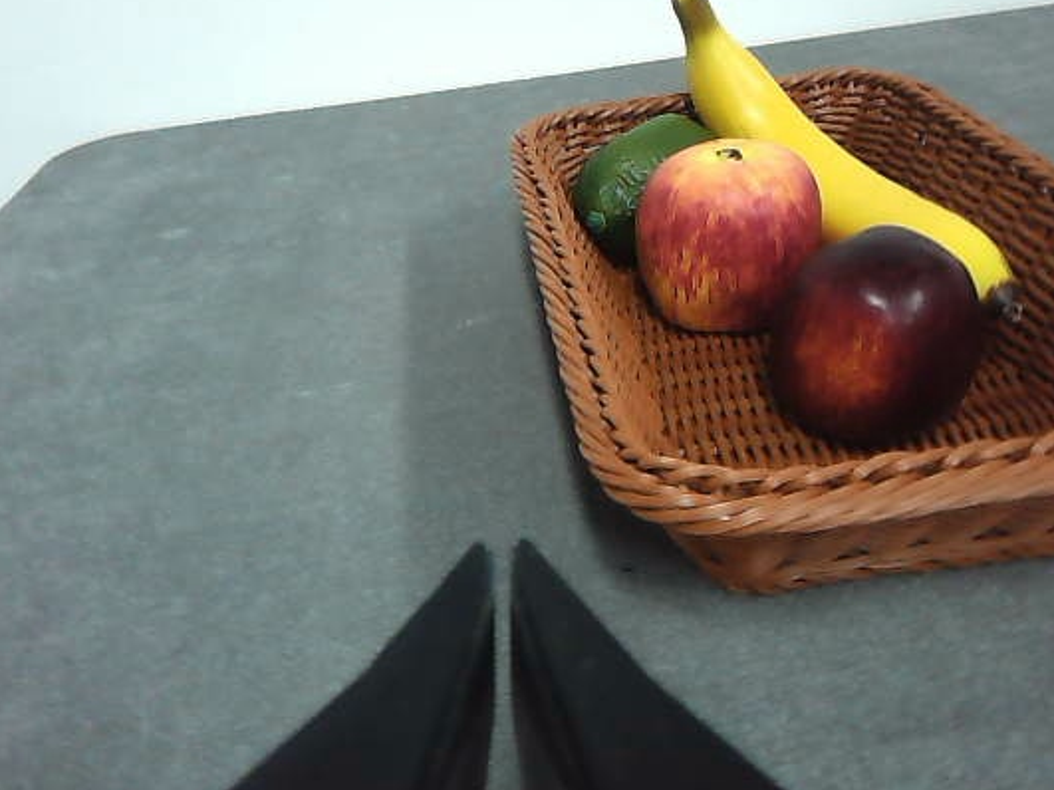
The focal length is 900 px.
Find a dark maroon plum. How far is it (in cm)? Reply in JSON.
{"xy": [874, 334], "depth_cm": 26.2}
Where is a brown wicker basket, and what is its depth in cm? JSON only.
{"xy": [806, 491], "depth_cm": 20.8}
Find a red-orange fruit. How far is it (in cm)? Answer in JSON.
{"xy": [727, 231], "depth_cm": 31.9}
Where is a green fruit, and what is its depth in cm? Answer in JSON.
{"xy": [628, 175], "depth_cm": 38.4}
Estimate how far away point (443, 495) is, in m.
0.310
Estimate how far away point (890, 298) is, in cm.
26.2
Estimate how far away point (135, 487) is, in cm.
33.0
